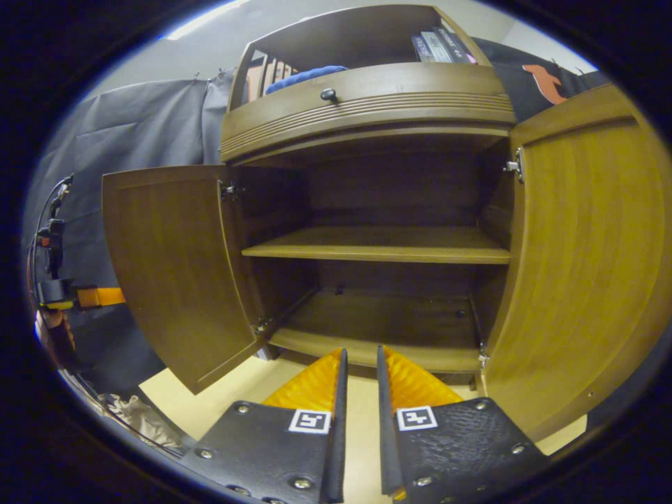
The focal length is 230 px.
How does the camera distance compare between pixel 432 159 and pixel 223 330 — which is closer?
pixel 223 330

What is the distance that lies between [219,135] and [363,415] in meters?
1.076

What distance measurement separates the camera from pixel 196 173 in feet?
1.048

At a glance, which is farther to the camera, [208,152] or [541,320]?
[208,152]

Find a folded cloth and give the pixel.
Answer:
[304,75]

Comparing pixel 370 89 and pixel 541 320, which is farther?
pixel 370 89

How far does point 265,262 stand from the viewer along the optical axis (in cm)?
50.8

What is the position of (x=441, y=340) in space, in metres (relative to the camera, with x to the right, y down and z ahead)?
(0.236, 0.230, 0.433)

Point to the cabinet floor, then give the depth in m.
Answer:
[377, 319], 0.559 m

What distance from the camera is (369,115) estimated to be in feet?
0.845

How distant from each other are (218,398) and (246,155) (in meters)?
0.618

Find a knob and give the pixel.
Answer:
[330, 93]

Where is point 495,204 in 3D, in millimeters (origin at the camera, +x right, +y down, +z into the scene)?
(285, -100, 322)

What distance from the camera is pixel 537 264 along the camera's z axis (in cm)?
17.5

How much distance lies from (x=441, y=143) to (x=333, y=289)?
0.595m

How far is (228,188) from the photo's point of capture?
0.381 metres

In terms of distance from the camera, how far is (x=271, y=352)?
523 millimetres

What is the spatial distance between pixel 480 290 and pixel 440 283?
0.556ft

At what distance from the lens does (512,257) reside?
0.809ft

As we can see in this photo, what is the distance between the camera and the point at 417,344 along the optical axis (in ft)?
1.441
